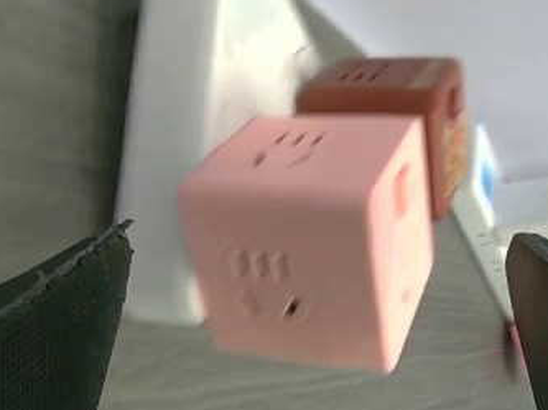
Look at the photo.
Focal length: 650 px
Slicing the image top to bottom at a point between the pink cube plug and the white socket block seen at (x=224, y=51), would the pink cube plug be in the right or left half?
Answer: Right
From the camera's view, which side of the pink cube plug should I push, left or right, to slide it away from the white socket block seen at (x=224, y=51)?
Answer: Left
